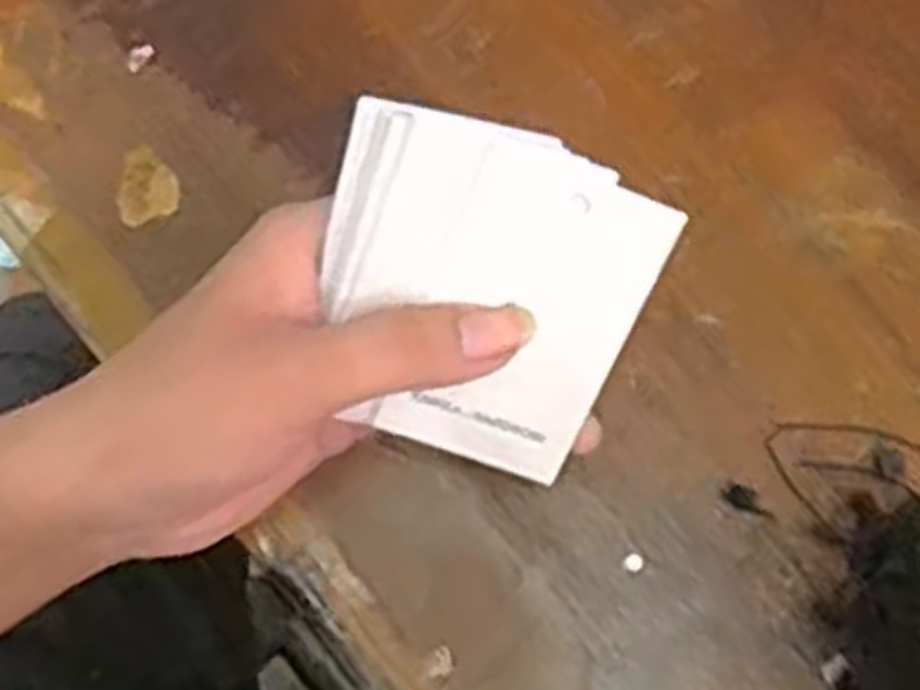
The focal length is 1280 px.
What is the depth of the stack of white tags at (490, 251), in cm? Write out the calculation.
Endpoints: (325, 225), (635, 327)
Actual span ≈ 8.0 cm
Apparent span = √((635 - 325)² + (327 - 225)²) = 326 px
Depth = focal length · actual span / apparent span = 1280 · 8.0 / 326 = 31.4 cm
